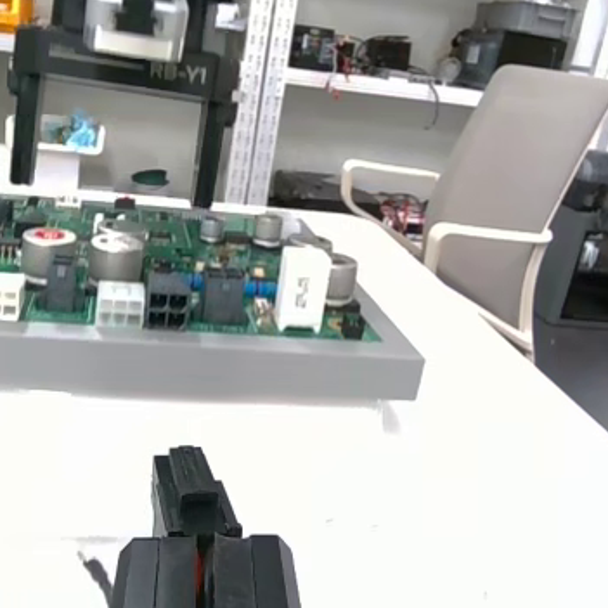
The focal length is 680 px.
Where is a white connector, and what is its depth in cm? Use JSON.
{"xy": [115, 305], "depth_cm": 20.3}
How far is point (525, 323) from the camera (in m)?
1.395
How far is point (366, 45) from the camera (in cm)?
295.6
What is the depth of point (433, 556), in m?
0.345
